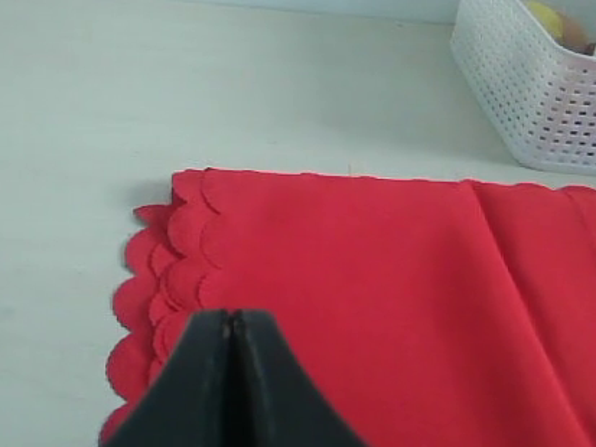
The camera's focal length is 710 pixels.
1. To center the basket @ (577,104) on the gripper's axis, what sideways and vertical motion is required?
Right: 8.8 inches, down: 1.9 inches.
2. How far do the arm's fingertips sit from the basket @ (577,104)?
16.2 inches.
